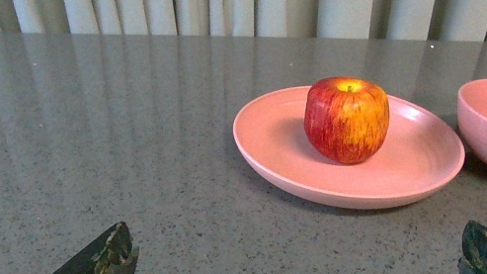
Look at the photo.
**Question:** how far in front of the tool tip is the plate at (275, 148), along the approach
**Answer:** About 224 mm, forward only.

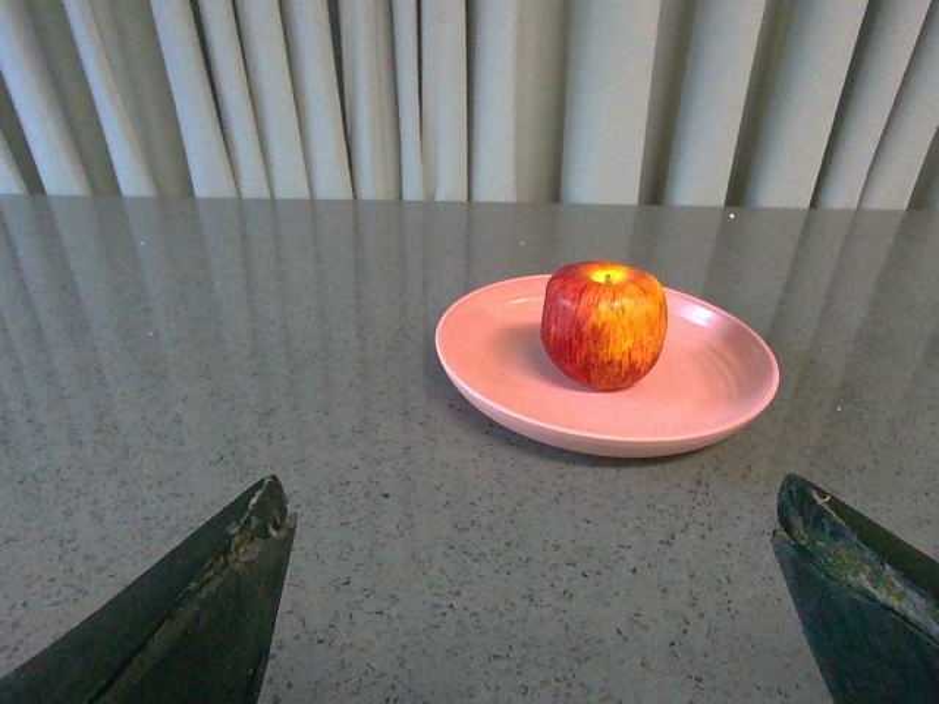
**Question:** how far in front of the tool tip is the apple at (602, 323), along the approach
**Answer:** About 184 mm, forward only.

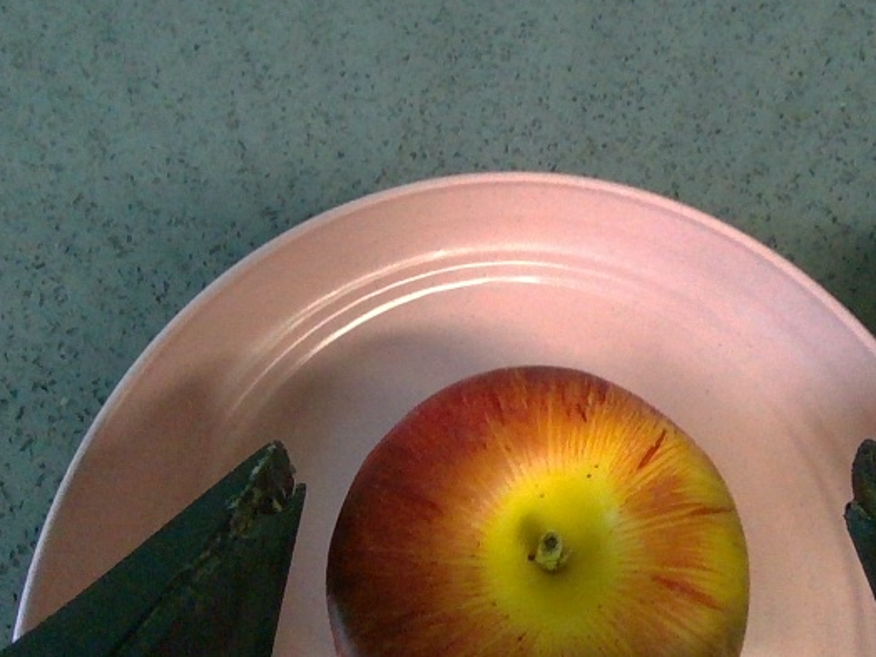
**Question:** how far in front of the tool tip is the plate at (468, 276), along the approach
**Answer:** About 84 mm, forward only.

